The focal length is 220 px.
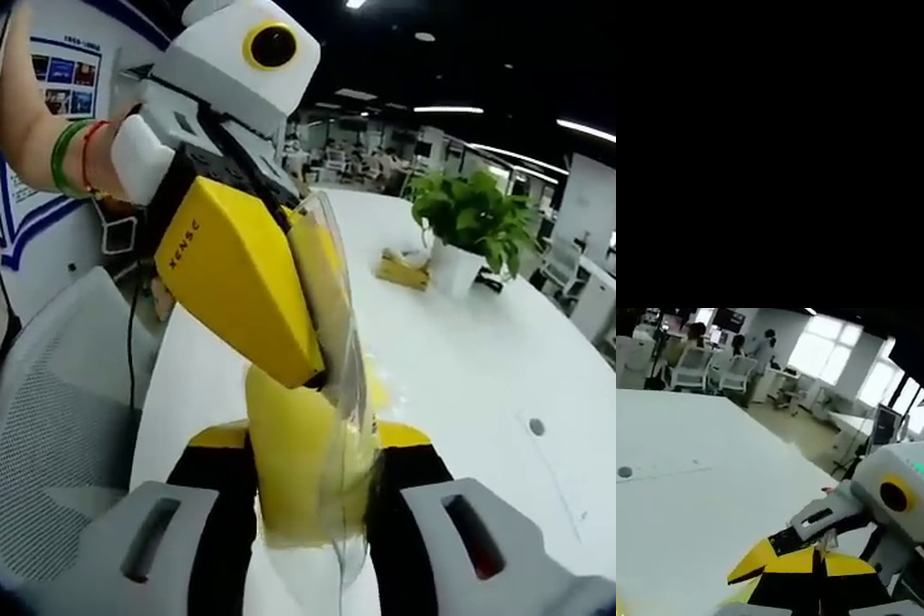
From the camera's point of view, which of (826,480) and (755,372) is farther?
(755,372)

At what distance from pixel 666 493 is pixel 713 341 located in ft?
11.745

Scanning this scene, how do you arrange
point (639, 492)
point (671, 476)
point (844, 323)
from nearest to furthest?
point (639, 492) < point (671, 476) < point (844, 323)

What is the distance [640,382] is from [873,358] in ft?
15.649

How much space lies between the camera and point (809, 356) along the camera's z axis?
5183 millimetres

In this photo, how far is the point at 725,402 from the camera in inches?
45.46

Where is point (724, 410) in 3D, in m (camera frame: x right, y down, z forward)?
(-0.236, -0.253, 1.057)

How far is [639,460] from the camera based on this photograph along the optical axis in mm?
502

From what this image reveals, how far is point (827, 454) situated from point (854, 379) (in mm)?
2431

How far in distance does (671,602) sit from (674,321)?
3551mm

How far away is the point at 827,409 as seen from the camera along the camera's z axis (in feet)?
16.118

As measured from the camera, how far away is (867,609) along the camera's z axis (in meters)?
0.050

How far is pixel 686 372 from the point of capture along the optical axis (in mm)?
2310

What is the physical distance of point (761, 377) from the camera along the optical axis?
3.636 m

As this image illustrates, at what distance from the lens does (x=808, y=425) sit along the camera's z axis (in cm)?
440.8

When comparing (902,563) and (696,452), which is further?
(696,452)

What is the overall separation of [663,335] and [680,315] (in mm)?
385

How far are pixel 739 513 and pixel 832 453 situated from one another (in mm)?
3148

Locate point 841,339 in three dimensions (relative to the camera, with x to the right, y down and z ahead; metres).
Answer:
(1.662, -3.087, 4.617)

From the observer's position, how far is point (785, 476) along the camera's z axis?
724 mm

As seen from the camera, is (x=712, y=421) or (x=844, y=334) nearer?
(x=712, y=421)

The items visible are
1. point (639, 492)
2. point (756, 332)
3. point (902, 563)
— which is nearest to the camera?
point (902, 563)

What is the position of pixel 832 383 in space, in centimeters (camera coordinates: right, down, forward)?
(147.9, -193.9, 495.0)
